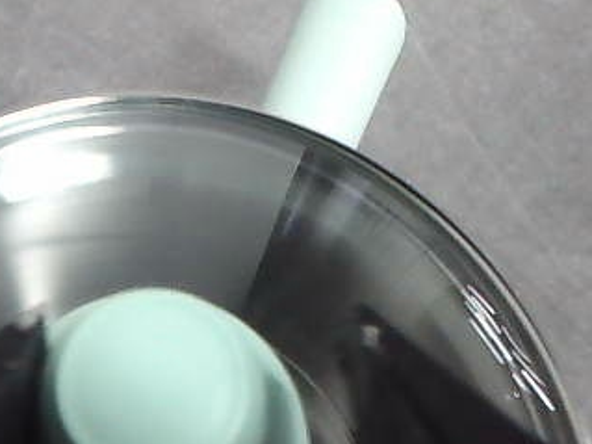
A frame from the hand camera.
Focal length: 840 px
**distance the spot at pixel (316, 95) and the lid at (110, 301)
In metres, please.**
About 0.119 m.

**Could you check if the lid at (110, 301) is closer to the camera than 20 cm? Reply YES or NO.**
YES.

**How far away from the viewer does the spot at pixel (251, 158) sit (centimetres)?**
About 18.6 cm.

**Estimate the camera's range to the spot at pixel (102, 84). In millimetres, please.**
About 362 mm.

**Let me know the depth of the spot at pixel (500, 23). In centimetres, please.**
About 41.9 cm.

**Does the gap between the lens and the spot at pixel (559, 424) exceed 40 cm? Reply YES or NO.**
NO.

